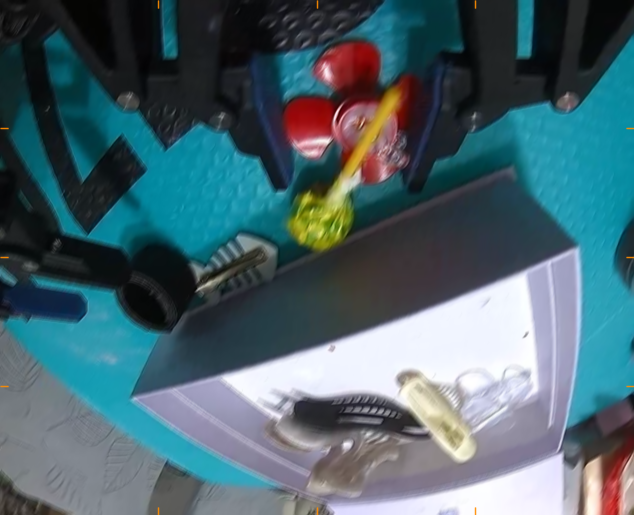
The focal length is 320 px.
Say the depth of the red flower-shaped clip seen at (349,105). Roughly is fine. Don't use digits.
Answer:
Four inches.
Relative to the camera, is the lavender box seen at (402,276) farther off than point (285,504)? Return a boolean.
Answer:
False
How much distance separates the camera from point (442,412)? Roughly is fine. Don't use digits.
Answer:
Seven inches.
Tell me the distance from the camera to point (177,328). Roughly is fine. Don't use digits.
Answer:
Seven inches.
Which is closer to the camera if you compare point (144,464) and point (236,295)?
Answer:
Point (236,295).
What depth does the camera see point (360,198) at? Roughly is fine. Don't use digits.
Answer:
Five inches.
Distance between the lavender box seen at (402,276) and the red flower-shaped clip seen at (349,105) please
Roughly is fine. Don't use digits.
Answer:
Two inches.
